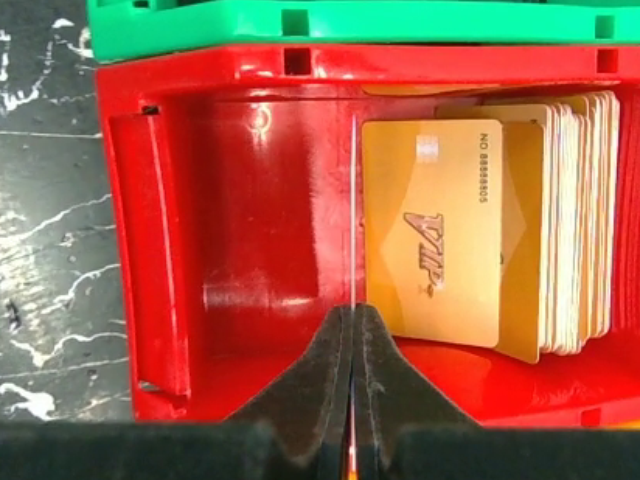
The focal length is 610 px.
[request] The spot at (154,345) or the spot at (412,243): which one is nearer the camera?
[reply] The spot at (154,345).
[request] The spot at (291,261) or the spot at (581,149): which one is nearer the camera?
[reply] The spot at (581,149).
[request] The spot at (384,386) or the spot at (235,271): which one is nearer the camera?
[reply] The spot at (384,386).
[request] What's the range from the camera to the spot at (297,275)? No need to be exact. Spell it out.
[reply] Ten inches.
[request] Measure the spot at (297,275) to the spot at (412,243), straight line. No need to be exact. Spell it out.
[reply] Two inches.
